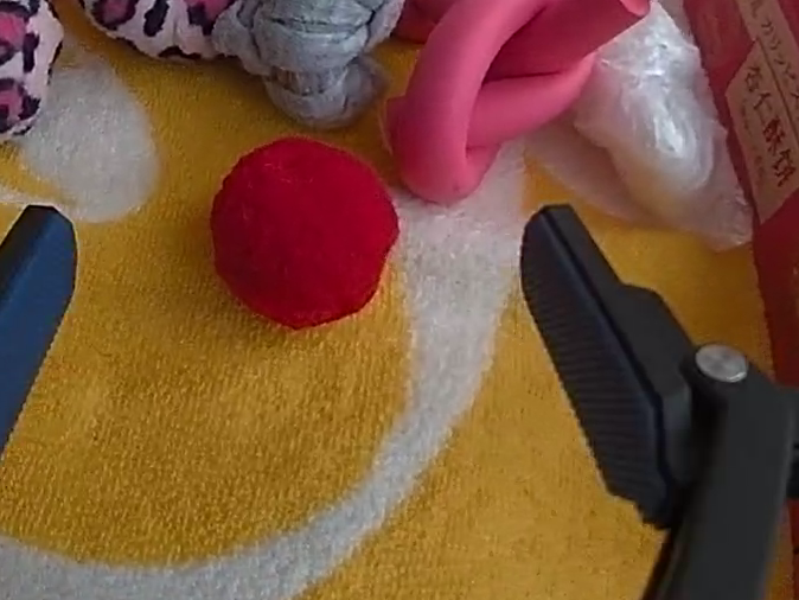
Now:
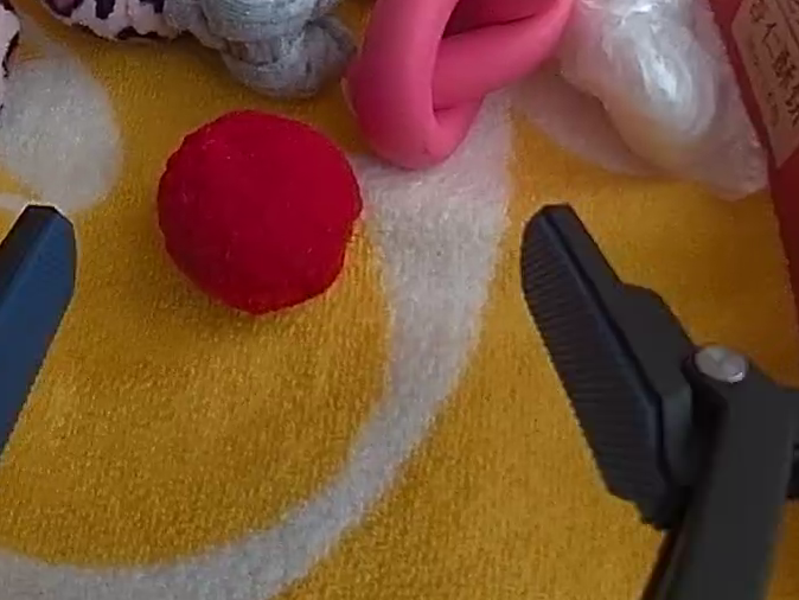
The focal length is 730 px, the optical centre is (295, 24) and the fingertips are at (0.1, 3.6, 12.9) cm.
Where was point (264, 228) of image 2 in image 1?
[323, 249]
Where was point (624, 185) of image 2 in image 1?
[624, 230]
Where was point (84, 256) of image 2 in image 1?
[112, 263]
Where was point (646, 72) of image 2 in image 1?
[658, 130]
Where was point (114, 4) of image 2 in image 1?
[163, 22]
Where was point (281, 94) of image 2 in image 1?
[318, 123]
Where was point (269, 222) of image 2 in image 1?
[327, 243]
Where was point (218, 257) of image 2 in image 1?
[274, 274]
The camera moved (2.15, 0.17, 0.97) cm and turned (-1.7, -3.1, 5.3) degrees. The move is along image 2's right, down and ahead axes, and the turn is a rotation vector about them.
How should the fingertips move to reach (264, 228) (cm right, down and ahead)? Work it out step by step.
In image 1: (323, 249)
Lens distortion: small
With the camera's turn undone = (323, 249) rotated by (1.7, 3.1, -5.3) degrees = (382, 221)
Shift in x = 382 - 264 = 118 px
Pixels from centre = 382 - 295 = 87 px
Depth = (focal length · move right - pixels from centre · move ahead) / shift = (730 · 2.15 - 87 · 0.97) / 118 = (1569.5 - 84.39) / 118 = 1485.11 / 118 = 12.6 cm
Right of the camera = (x - centre x) · depth / focal length = (264 - 295) · 12.6 / 730 = -0.5 cm
Down from the camera = (y - centre y) · depth / focal length = (228 - 24) · 12.6 / 730 = 3.5 cm
Offset = (right, down, depth) - fingertips = (-0.5, 3.5, 12.6) - (0.1, 3.6, 12.9) = (-0.6, -0.1, -0.3) cm
Between the fingers? yes
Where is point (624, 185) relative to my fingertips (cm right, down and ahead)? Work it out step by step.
In image 1: (624, 230)
Lens distortion: too large to triangulate
Depth ≈ 16.1 cm
Right of the camera ≈ 8.0 cm
Down from the camera ≈ 3.9 cm
Offset = (right, down, depth) - fingertips = (8.0, 3.9, 16.1) - (0.1, 3.6, 12.9) = (7.9, 0.3, 3.2) cm
Between the fingers? no
